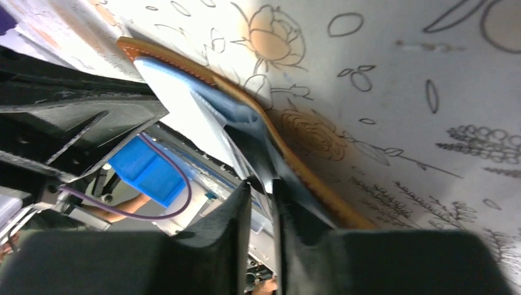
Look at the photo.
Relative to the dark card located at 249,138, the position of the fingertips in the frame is lower.
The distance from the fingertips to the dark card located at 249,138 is 4.0 centimetres.
